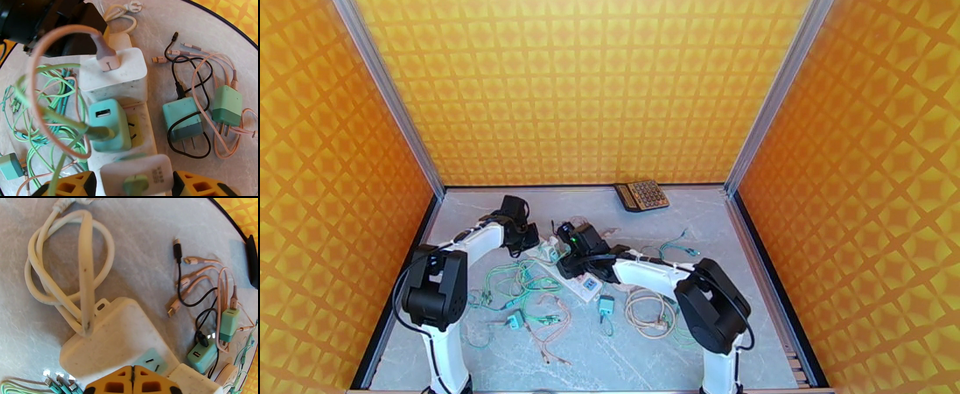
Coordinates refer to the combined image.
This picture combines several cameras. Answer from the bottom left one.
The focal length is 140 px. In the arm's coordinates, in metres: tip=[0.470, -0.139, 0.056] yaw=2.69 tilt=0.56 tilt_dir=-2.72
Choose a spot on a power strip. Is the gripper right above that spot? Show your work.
Power strip: pixel (109, 336)
Where the gripper would land: (127, 361)
Offset right in the picture ~ -0.013 m
Offset up in the picture ~ 0.023 m
Picture right, in the arm's axes = (cos(yaw), sin(yaw)) = (cos(2.69), sin(2.69)) = (-0.900, 0.436)
Picture up, in the arm's axes = (-sin(yaw), cos(yaw)) = (-0.436, -0.900)
Move = offset right * picture right + offset up * picture up = -0.013 * (-0.900, 0.436) + 0.023 * (-0.436, -0.900) = (0.002, -0.026) m
Goal = tip + move = (0.470, -0.139) + (0.002, -0.026) = (0.472, -0.165) m
Distance to move = sqrt(0.002**2 + (-0.026)**2) = 0.026 m
Lined up (within 0.02 m)? 0.026 >= 0.02, so no
